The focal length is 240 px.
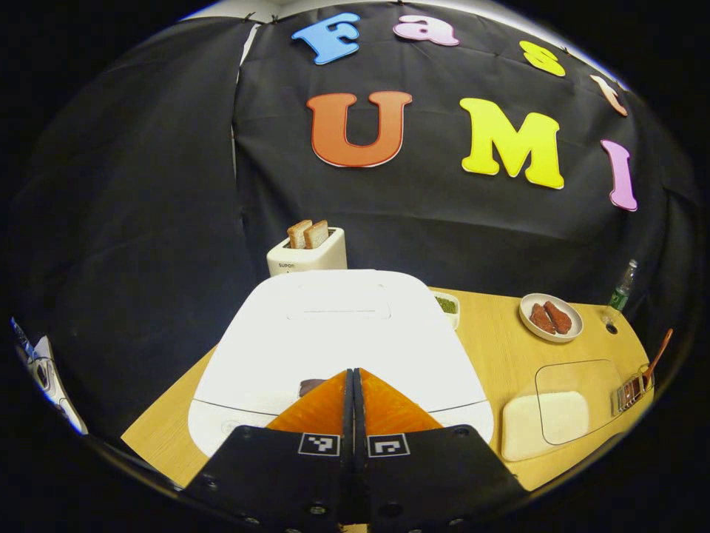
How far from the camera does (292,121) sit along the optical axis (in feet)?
1.889

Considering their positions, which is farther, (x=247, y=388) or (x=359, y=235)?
(x=359, y=235)

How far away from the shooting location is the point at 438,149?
551 mm

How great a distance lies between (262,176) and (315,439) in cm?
77.2

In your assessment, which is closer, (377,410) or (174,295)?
(377,410)

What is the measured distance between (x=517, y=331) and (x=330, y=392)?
50.4 centimetres

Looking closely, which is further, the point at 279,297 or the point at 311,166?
the point at 311,166

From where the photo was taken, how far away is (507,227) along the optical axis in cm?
58.4

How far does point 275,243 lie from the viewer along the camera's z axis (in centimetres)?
76.4

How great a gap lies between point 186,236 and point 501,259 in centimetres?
97.4

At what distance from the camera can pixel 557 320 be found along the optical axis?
1.350 ft

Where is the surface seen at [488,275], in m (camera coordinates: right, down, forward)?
(0.422, 0.032, 0.662)

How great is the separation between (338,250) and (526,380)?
51.1 cm

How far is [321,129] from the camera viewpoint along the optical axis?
58.3 cm

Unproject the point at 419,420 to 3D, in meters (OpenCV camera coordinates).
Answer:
(0.028, 0.076, 0.079)

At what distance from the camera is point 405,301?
25.0 cm

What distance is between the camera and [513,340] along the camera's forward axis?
1.309 ft
